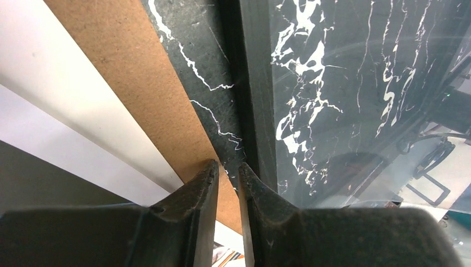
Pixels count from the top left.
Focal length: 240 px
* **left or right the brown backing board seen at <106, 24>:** Left.
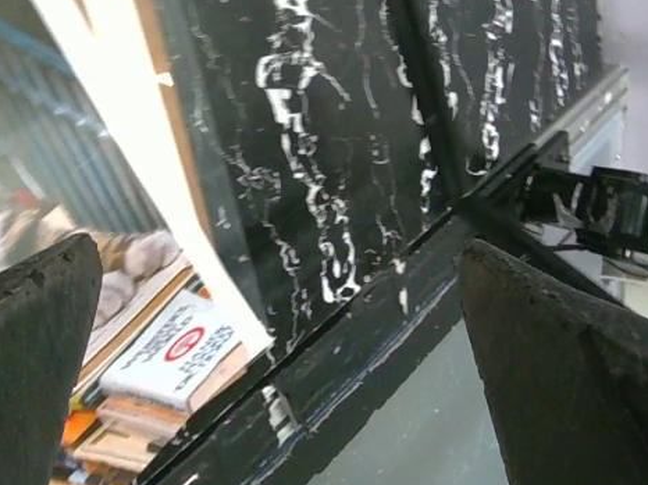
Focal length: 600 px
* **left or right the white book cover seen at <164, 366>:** Left.
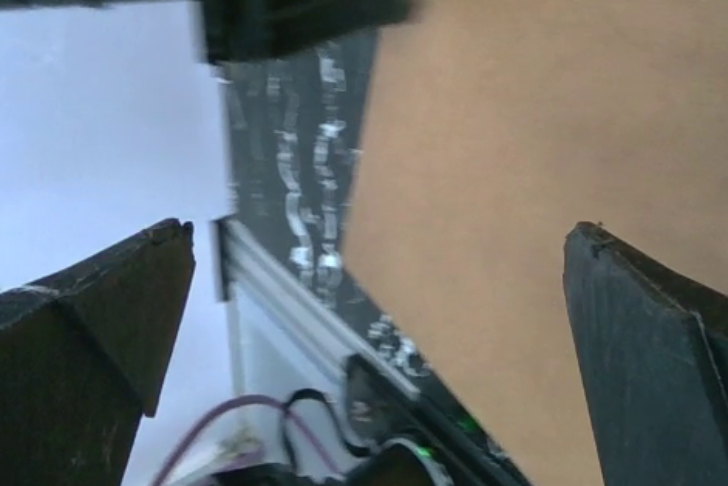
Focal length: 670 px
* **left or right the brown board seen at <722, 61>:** Right.
